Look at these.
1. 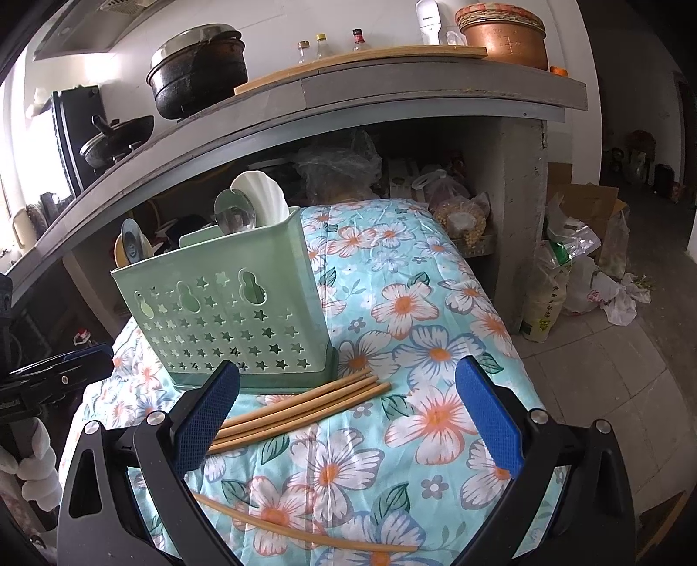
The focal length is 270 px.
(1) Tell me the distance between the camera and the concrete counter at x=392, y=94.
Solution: From where the picture was taken, the concrete counter at x=392, y=94 is about 0.352 metres away.
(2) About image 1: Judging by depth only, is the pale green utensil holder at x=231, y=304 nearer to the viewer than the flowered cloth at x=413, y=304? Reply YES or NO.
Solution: YES.
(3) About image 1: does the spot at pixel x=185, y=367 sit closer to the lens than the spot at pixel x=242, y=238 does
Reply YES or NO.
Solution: NO.
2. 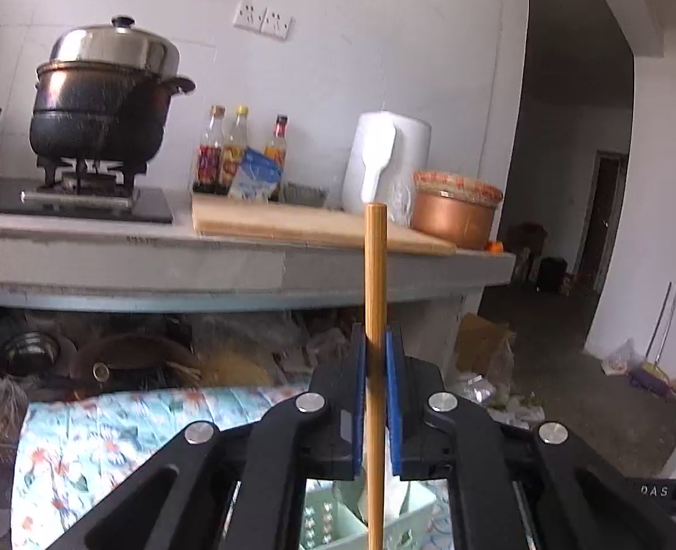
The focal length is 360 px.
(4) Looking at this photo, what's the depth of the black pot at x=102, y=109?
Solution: Measured from the camera, the black pot at x=102, y=109 is 0.401 metres away.
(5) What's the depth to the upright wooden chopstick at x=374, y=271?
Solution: Measured from the camera, the upright wooden chopstick at x=374, y=271 is 0.115 metres away.
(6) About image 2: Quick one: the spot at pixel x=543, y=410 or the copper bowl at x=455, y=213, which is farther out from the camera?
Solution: Of the copper bowl at x=455, y=213 and the spot at pixel x=543, y=410, the more remote from the camera is the spot at pixel x=543, y=410.
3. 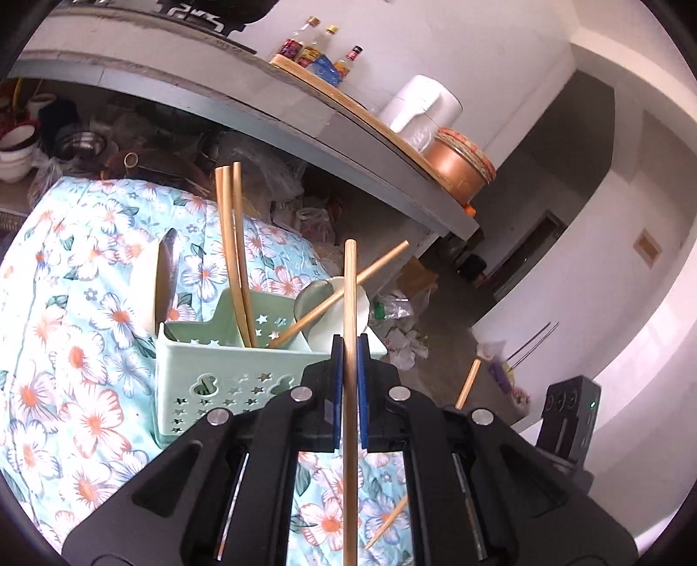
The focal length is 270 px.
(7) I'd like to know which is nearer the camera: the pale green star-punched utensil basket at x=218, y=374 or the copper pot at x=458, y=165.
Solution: Weighing the pale green star-punched utensil basket at x=218, y=374 against the copper pot at x=458, y=165 for camera distance, the nearer is the pale green star-punched utensil basket.
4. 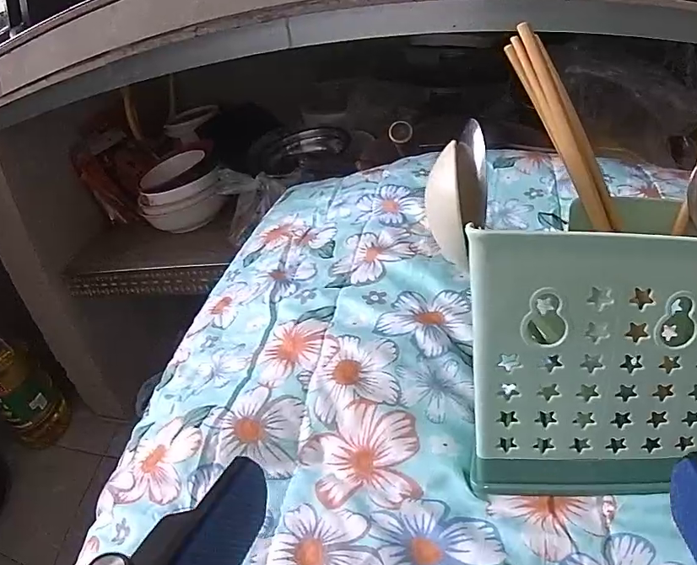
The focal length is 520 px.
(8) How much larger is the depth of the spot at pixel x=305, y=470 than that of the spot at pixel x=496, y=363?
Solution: The range offset of the spot at pixel x=305, y=470 beyond the spot at pixel x=496, y=363 is 0.072 metres.
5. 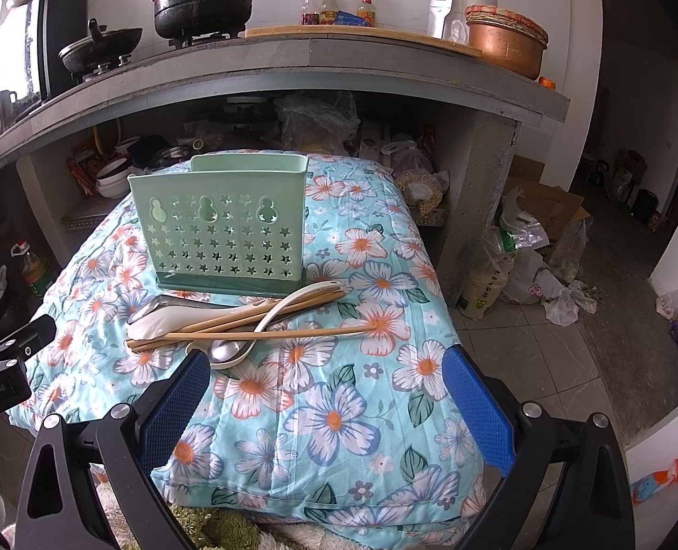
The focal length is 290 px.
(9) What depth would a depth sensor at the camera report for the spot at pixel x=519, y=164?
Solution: The spot at pixel x=519, y=164 sits 1.088 metres from the camera.
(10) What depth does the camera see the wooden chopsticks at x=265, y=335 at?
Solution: In camera coordinates, the wooden chopsticks at x=265, y=335 have a depth of 0.258 metres.
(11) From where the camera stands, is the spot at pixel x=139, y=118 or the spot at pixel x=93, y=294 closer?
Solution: Out of the spot at pixel x=139, y=118 and the spot at pixel x=93, y=294, closest to the camera is the spot at pixel x=93, y=294.
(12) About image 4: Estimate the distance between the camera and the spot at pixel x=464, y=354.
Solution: The depth of the spot at pixel x=464, y=354 is 0.332 metres.
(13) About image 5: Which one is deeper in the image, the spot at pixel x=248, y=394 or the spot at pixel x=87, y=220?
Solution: From the camera's viewpoint, the farther of the spot at pixel x=87, y=220 and the spot at pixel x=248, y=394 is the spot at pixel x=87, y=220.
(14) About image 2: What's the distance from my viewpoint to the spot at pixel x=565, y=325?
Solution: Seen from the camera, the spot at pixel x=565, y=325 lies at a depth of 2.878 metres.
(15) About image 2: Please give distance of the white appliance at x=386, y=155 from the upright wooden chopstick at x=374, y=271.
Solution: Measured point to point, the white appliance at x=386, y=155 and the upright wooden chopstick at x=374, y=271 are 0.819 metres apart.
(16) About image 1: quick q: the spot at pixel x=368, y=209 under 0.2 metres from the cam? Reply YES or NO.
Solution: NO.
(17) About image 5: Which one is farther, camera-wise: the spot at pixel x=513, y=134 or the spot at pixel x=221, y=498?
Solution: Between the spot at pixel x=513, y=134 and the spot at pixel x=221, y=498, the object deeper in the scene is the spot at pixel x=513, y=134.
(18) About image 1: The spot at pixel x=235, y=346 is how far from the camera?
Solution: Along the camera's viewing axis, the spot at pixel x=235, y=346 is 0.200 metres out.
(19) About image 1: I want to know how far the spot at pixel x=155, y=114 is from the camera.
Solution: The picture puts the spot at pixel x=155, y=114 at a depth of 0.764 metres.
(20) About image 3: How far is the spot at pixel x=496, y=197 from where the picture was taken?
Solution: The scene depth at the spot at pixel x=496, y=197 is 4.397 metres.
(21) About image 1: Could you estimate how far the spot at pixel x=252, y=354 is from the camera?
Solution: Relative to the camera, the spot at pixel x=252, y=354 sits at a depth of 0.203 metres.
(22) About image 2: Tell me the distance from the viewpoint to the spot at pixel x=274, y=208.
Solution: The z-distance from the camera to the spot at pixel x=274, y=208 is 0.684 metres.
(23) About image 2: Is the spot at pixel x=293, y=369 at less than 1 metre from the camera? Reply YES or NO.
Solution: YES.
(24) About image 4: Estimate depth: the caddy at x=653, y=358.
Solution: In camera coordinates, the caddy at x=653, y=358 has a depth of 0.195 metres.
